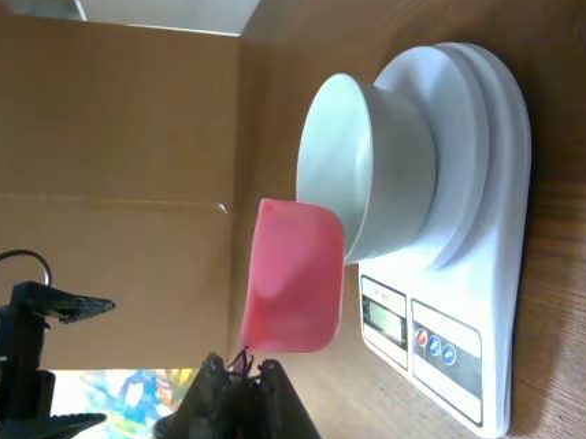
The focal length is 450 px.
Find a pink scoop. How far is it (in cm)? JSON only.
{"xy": [296, 265], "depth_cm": 10.5}
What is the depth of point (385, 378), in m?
0.369
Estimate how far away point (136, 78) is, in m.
1.043
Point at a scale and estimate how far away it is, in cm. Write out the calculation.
Pixel: (438, 286)
Endpoints: (430, 397), (458, 43)
Apparent span = sqrt((458 - 430)**2 + (397 - 43)**2) = 355 px
True span ~ 21.5 cm
Depth = focal length * true span / apparent span = 450 * 21.5 / 355 = 27.3 cm
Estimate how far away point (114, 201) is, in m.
1.047
